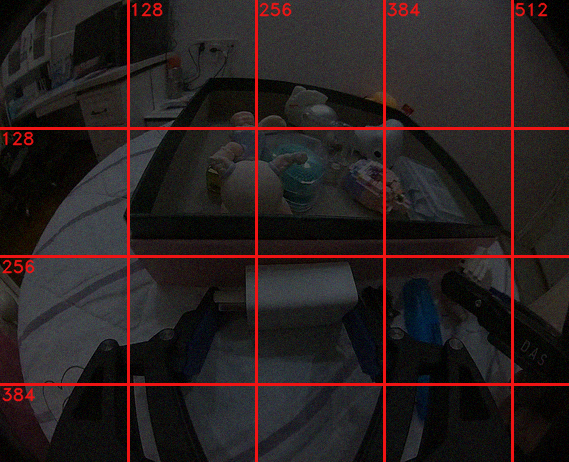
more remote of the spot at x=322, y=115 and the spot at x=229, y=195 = the spot at x=322, y=115
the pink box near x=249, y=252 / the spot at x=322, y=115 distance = 187 mm
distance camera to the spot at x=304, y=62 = 894 mm
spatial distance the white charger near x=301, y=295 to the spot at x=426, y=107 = 1471 mm
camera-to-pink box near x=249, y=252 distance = 93 mm
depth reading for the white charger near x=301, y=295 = 89 mm
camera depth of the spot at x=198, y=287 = 117 mm
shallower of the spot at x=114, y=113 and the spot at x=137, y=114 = the spot at x=114, y=113
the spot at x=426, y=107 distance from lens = 947 mm
